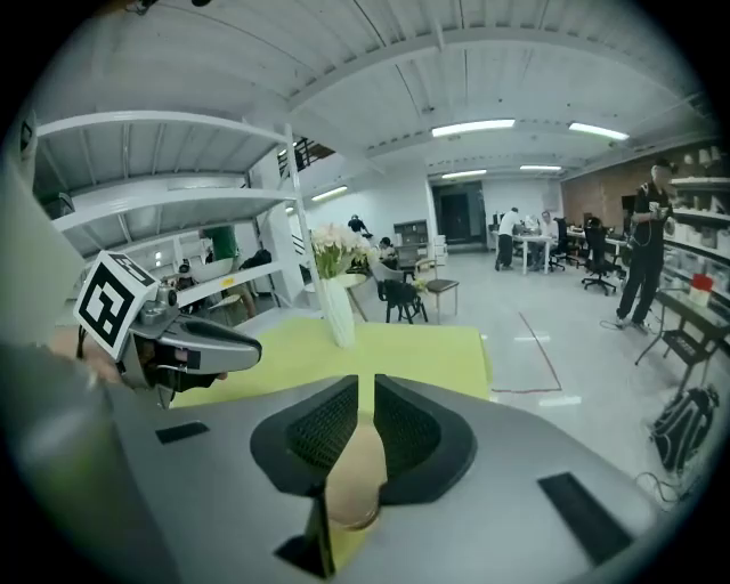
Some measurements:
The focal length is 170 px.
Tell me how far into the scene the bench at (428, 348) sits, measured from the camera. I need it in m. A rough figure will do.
About 0.4m

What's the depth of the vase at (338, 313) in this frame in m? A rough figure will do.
About 0.5m

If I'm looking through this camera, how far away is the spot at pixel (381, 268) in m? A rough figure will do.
About 1.8m

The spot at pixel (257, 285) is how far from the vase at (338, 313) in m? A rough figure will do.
About 4.1m

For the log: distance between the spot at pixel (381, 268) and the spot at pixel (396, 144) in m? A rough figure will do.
About 2.7m

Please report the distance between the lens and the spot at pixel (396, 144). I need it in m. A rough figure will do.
About 2.7m

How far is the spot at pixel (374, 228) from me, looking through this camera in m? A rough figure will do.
About 4.5m

